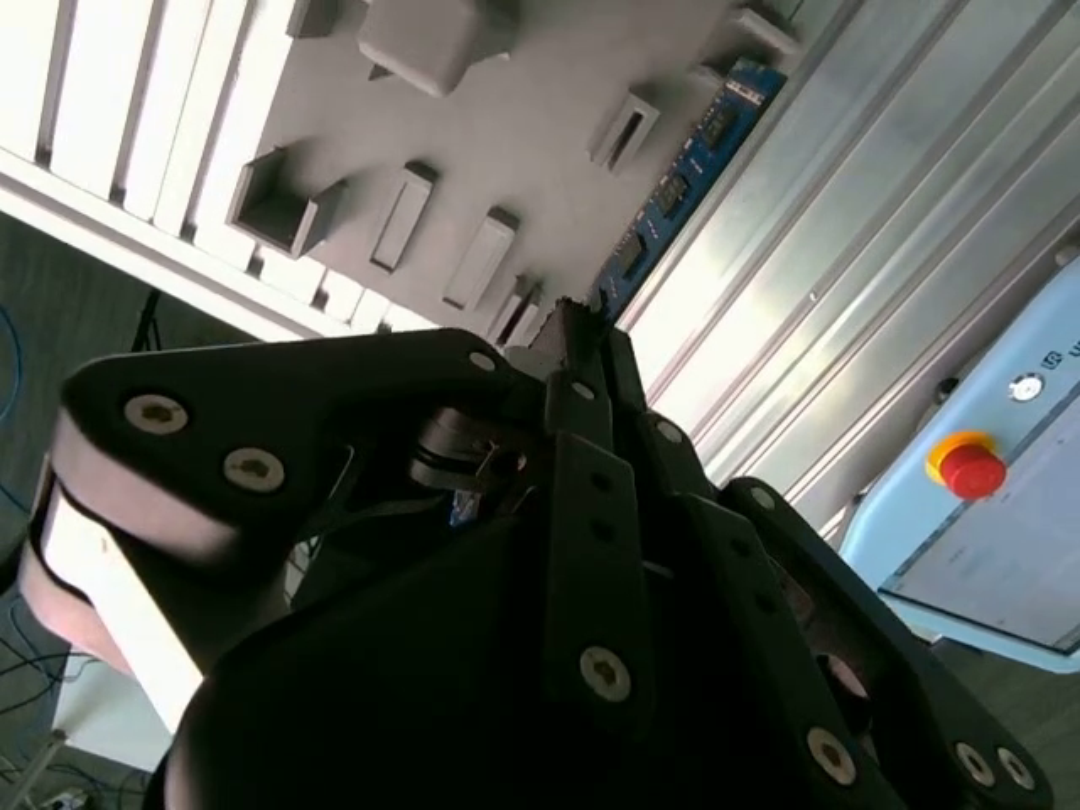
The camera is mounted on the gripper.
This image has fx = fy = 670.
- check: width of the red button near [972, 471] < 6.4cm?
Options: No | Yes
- Yes
